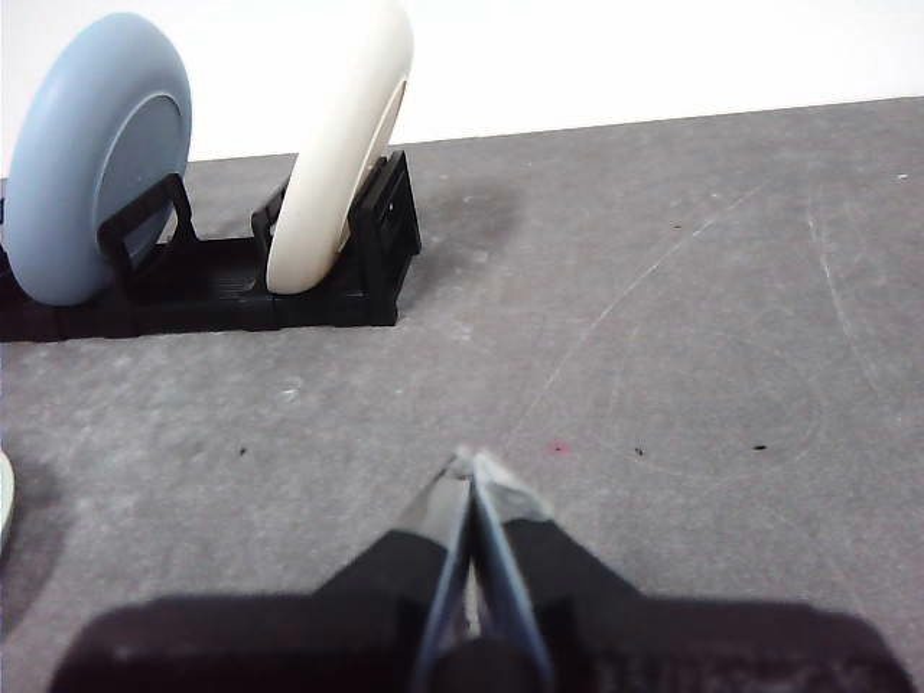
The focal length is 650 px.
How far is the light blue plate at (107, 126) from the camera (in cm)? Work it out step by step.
Physical size ≈ 17.8 cm
Opposite edges: (15, 275), (169, 41)
Apparent size = sqrt((169 - 15)^2 + (275 - 41)^2) = 280 px
Depth = focal length * physical size / apparent size = 650 * 17.8 / 280 = 41.3 cm
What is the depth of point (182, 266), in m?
0.508
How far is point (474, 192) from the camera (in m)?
0.609
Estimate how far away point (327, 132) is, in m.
0.330
